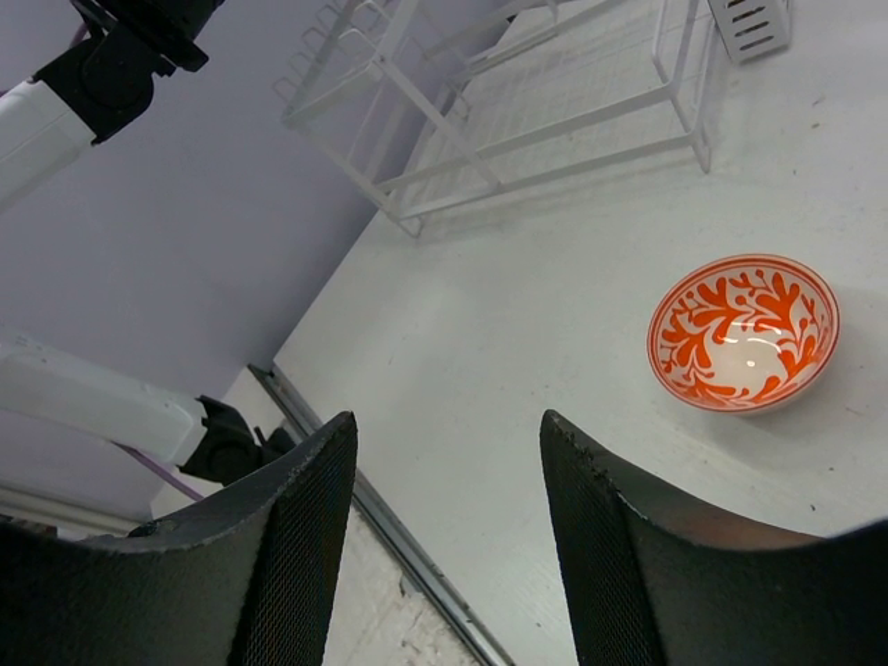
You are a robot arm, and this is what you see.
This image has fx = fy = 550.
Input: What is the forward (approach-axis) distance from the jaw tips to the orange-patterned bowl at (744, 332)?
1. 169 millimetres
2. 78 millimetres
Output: 1.
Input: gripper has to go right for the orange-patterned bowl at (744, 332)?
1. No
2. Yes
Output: 2.
